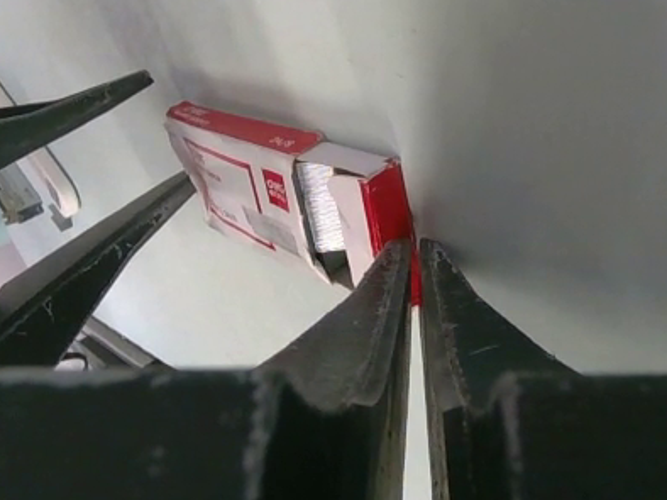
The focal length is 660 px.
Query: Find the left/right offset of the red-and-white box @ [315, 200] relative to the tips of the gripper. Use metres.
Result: 0.024 to the left
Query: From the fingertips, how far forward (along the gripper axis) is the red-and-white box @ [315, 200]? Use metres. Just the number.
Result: 0.019
